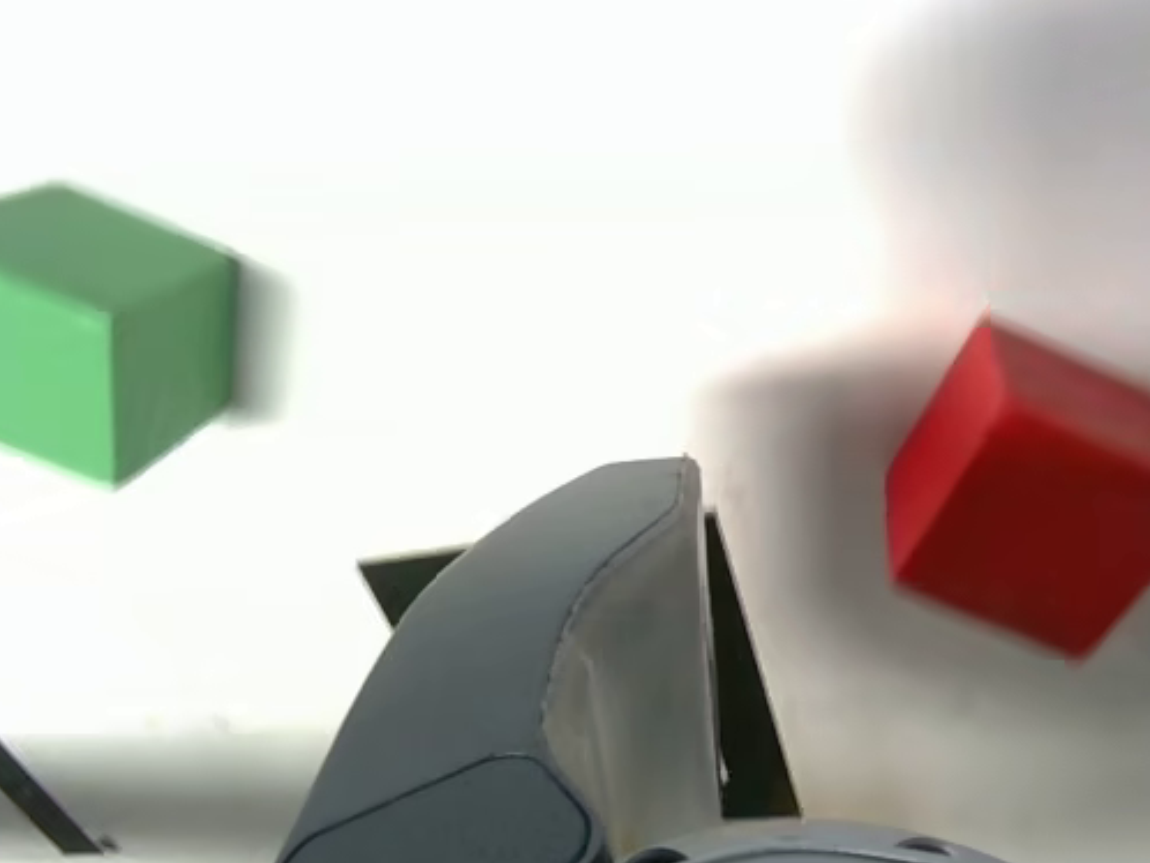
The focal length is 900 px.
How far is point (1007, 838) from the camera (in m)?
0.254
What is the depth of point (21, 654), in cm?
27.9
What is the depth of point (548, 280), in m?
0.184
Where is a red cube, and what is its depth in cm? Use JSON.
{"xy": [1047, 485], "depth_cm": 14.7}
